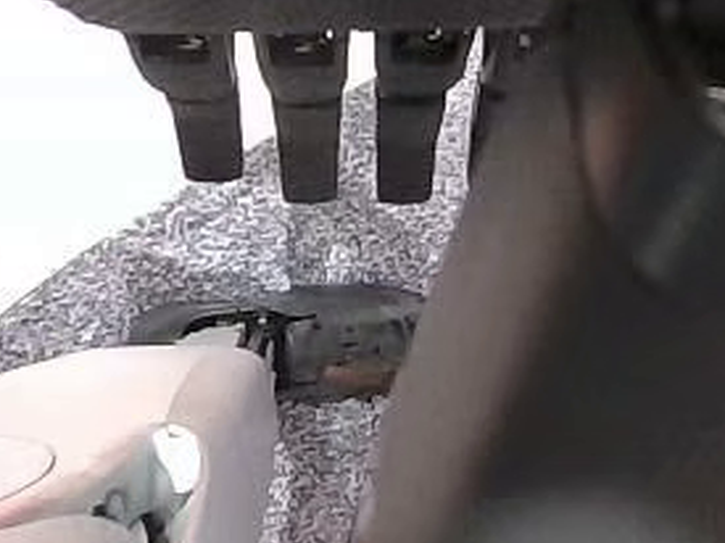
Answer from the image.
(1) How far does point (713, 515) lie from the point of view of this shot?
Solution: about 2.4 in
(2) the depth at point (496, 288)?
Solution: about 2.4 in
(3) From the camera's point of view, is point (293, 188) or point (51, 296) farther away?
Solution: point (51, 296)
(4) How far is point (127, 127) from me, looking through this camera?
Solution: about 17.7 in
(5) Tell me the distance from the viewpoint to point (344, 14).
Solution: about 3.1 in
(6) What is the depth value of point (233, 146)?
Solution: about 6.7 in
